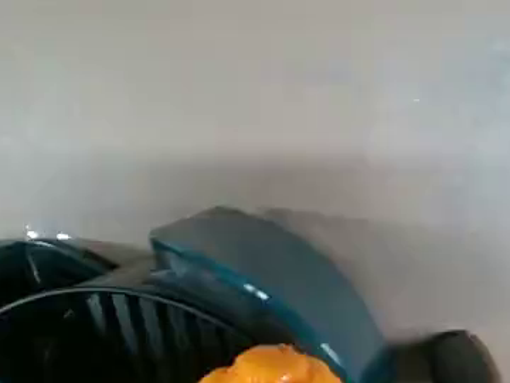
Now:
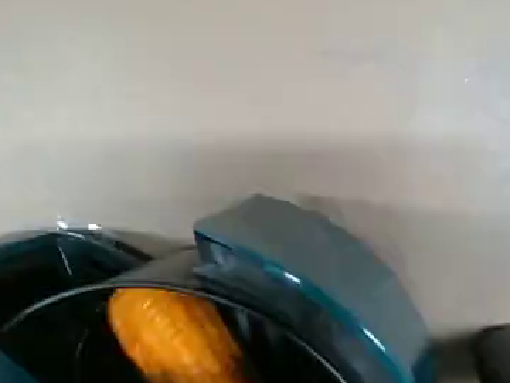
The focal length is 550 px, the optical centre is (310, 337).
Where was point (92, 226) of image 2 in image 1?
[61, 235]
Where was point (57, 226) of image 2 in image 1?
[26, 235]
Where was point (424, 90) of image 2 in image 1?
[378, 109]
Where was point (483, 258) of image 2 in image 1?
[436, 268]
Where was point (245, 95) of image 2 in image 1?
[210, 111]
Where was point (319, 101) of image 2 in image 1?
[280, 118]
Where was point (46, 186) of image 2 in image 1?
[16, 196]
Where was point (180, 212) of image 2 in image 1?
[148, 222]
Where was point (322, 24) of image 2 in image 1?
[282, 46]
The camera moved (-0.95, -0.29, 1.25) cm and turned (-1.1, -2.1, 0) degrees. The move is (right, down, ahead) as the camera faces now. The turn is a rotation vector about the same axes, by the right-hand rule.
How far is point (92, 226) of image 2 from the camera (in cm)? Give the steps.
Match in image 1: (61, 235)
Lens distortion: small
Without the rotation = (61, 235) rotated by (1.1, 2.1, 0) degrees = (84, 226)
Disparity in x = 84 − 92 = -8 px, too small to triangulate
Estimated depth ≈ 31.0 cm
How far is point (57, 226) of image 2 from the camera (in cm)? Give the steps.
Match in image 1: (26, 235)
Lens distortion: small
Without the rotation = (26, 235) rotated by (1.1, 2.1, 0) degrees = (50, 226)
Disparity in x = 50 − 57 = -7 px, too small to triangulate
Estimated depth ≈ 31.4 cm
